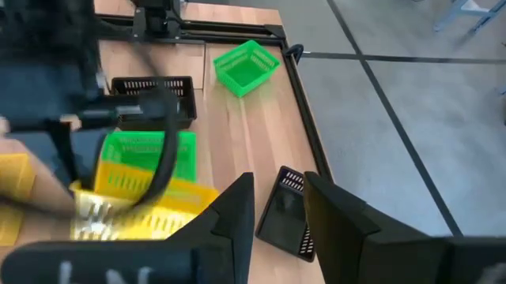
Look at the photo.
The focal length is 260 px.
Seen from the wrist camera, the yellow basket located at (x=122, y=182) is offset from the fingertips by one hundred thirty-two millimetres to the left.
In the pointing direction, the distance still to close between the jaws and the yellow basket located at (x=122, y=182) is one hundred eleven millimetres.
